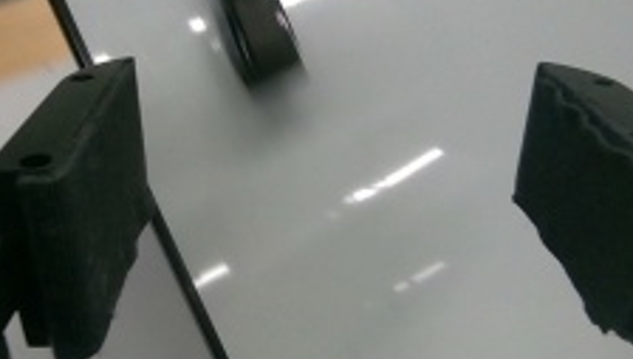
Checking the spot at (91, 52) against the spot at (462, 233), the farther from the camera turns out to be the spot at (462, 233).
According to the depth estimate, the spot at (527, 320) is 20 cm from the camera.
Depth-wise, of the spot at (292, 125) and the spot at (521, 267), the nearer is the spot at (292, 125).
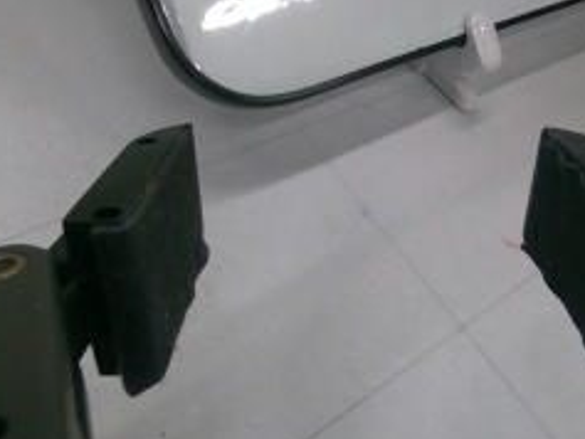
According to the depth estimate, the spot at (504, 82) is 24 cm from the camera.
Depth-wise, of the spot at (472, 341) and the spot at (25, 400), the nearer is the spot at (25, 400).
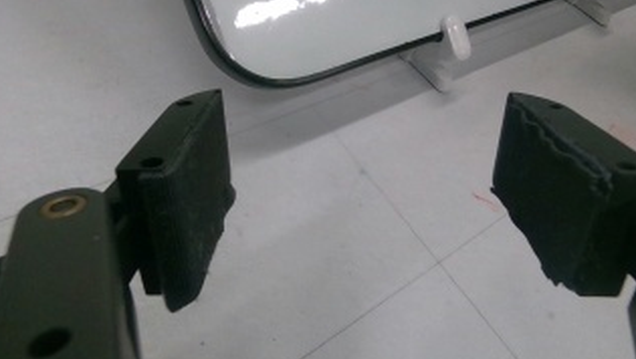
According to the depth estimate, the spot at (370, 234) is 17 cm from the camera.
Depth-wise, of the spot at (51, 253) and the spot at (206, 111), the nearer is the spot at (51, 253).
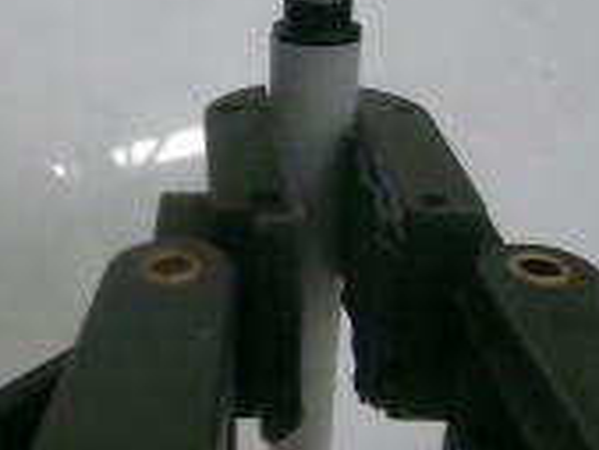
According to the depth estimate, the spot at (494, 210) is 20 cm from the camera.
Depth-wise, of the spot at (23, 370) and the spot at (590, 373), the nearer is the spot at (590, 373).
